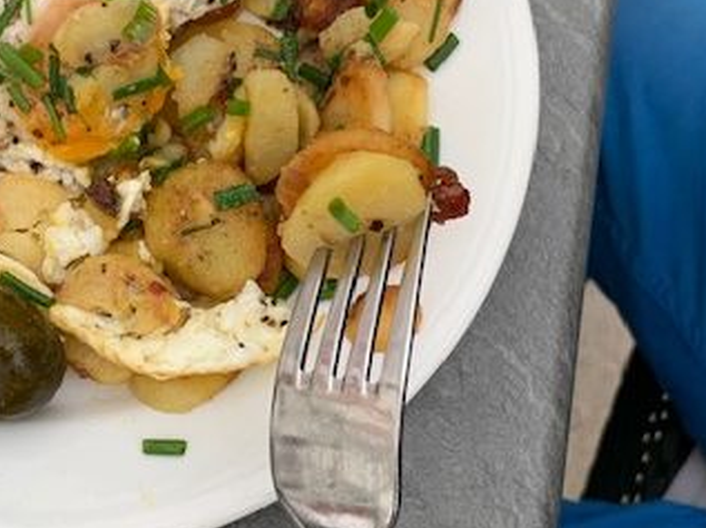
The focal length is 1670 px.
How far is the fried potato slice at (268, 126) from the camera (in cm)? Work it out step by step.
Endpoints: (271, 68), (271, 182)
True span ≈ 3.1 cm
Span in the image = 182 - 68 = 114 px
Depth = focal length × true span / span in the image = 1670 × 3.1 / 114 = 45.4 cm
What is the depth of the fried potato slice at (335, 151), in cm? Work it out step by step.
Endpoints: (275, 190), (420, 150)
True span ≈ 3.8 cm
Span in the image = √((420 - 275)² + (190 - 150)²) = 150 px
Depth = focal length × true span / span in the image = 1670 × 3.8 / 150 = 42.3 cm
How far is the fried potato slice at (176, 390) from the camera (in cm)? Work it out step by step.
Endpoints: (128, 382), (234, 379)
True span ≈ 2.7 cm
Span in the image = √((234 - 128)² + (382 - 379)²) = 106 px
Depth = focal length × true span / span in the image = 1670 × 2.7 / 106 = 42.5 cm
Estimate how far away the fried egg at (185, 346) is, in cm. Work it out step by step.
Endpoints: (59, 330), (289, 307)
True span ≈ 5.9 cm
Span in the image = √((289 - 59)² + (330 - 307)²) = 231 px
Depth = focal length × true span / span in the image = 1670 × 5.9 / 231 = 42.7 cm
